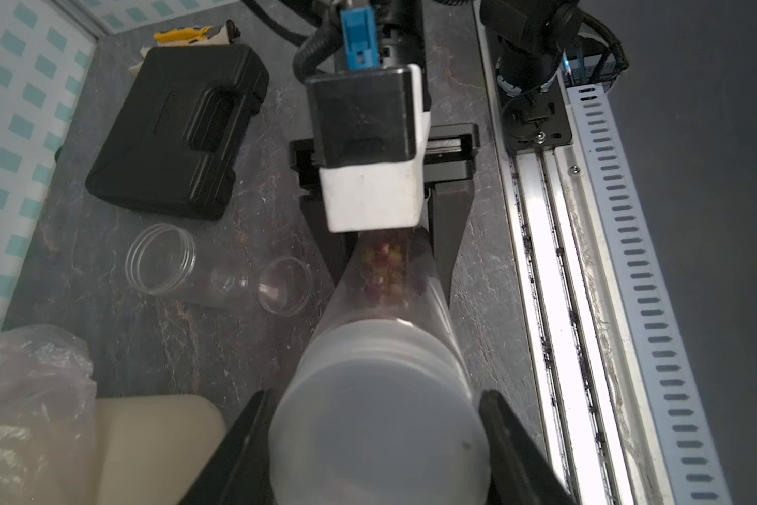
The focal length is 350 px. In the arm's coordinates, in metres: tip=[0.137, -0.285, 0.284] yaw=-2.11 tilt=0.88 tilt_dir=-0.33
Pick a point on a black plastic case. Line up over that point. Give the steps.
Black plastic case: pixel (163, 168)
Where the gripper would land: (377, 412)
Error right in the image ~ -0.328 m
Error up in the image ~ 0.230 m
Image right, in the arm's axes = (cos(yaw), sin(yaw)) = (cos(-2.11), sin(-2.11)) = (-0.513, -0.858)
Image up, in the arm's axes = (-sin(yaw), cos(yaw)) = (0.858, -0.513)
Move = error right * image right + error up * image up = -0.328 * (-0.513, -0.858) + 0.230 * (0.858, -0.513) = (0.366, 0.163) m
New position = tip + move = (0.137, -0.285) + (0.366, 0.163) = (0.503, -0.122) m
Length of the move = sqrt(0.366**2 + 0.163**2) = 0.401 m
Lined up already (within 0.02 m)? 0.401 >= 0.02, so no
